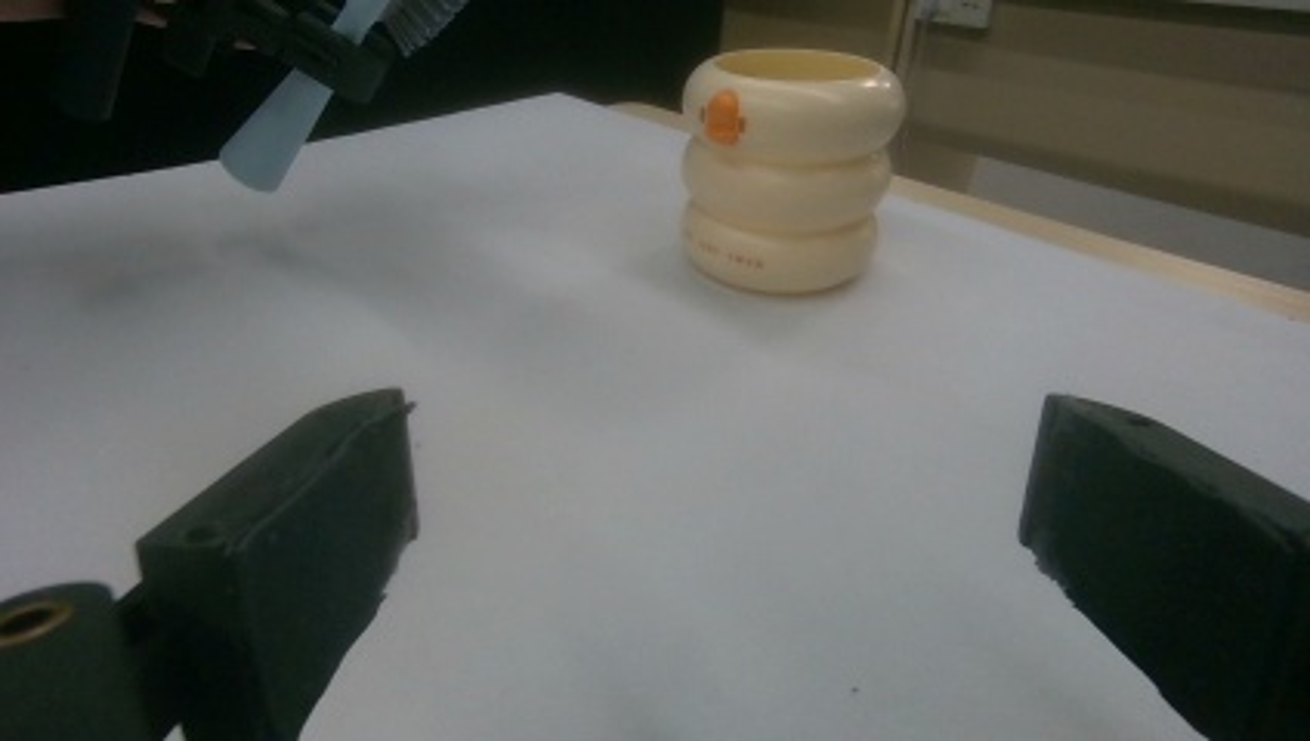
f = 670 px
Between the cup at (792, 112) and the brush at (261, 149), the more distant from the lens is the brush.
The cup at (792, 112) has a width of 9.7 centimetres.
